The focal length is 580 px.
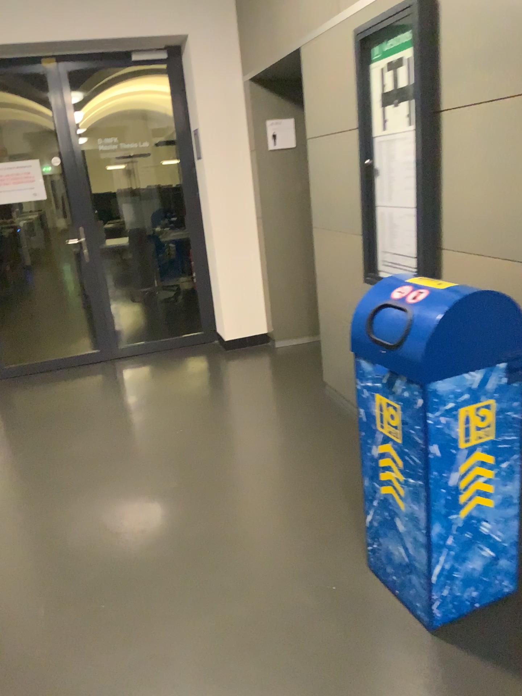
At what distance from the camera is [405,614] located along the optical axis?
191 centimetres

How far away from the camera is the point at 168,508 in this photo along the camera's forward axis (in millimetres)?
2633

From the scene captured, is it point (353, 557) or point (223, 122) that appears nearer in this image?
point (353, 557)

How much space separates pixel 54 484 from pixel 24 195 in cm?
248

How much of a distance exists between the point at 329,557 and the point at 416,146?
1.67 m

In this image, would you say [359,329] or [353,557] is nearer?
[359,329]

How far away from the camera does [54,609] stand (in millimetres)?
2084

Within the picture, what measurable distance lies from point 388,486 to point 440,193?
3.84 feet

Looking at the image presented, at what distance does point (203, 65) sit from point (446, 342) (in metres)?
3.60

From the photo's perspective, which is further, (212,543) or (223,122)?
(223,122)

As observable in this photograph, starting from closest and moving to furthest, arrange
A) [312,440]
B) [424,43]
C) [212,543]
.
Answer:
1. [424,43]
2. [212,543]
3. [312,440]

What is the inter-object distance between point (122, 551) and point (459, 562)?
52.4 inches

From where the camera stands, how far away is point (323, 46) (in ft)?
10.1

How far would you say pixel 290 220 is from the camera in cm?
452

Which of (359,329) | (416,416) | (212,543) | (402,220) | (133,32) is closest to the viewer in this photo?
(416,416)

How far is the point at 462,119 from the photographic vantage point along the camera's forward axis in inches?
80.7

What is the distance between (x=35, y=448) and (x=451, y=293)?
266 centimetres

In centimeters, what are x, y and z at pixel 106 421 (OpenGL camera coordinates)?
(-97, -51, -364)

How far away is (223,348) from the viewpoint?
4.91 m

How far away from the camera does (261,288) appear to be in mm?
4742

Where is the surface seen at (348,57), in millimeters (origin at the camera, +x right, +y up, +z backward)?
(442, 1419, -2887)

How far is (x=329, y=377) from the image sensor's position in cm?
397

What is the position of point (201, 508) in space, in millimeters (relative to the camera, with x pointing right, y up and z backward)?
(-265, -761, -2609)
